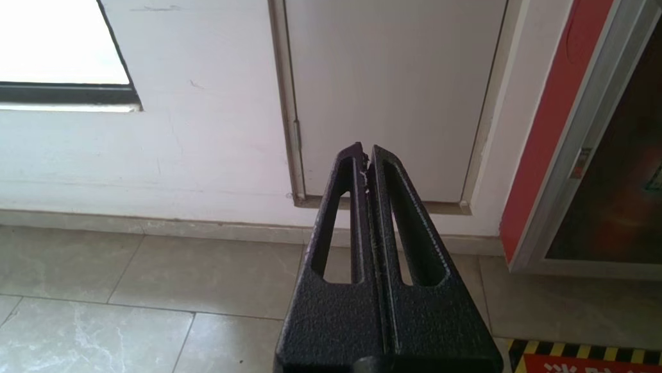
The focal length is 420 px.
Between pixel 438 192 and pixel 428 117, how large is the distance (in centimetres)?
27.5

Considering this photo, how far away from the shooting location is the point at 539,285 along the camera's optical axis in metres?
1.294

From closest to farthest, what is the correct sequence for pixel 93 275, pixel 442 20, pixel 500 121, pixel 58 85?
pixel 442 20, pixel 500 121, pixel 58 85, pixel 93 275

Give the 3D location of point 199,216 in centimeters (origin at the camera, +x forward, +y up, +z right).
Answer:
(141.8, -9.9, -44.9)

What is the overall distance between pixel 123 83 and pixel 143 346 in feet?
2.497

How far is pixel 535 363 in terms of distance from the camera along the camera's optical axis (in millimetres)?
1136

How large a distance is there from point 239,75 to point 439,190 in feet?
2.235

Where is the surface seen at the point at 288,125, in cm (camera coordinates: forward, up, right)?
(117.5, 17.4, -11.9)

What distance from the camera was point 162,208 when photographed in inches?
55.63

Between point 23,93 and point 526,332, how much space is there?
5.349 ft

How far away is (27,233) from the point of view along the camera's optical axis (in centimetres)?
151.5

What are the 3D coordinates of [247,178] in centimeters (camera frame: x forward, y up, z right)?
(128.1, 2.8, -25.6)

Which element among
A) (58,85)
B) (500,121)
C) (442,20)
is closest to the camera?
(442,20)

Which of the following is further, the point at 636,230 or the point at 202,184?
the point at 202,184

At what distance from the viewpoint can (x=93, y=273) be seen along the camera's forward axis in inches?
54.55

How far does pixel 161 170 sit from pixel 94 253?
43.3cm

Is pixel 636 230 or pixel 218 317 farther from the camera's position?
pixel 218 317

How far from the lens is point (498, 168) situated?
1160 mm

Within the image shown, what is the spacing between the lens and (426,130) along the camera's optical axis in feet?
3.746

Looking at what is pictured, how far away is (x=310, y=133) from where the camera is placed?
3.899ft

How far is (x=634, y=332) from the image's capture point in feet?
3.870

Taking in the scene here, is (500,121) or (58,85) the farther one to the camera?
(58,85)

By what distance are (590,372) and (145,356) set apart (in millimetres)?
1222
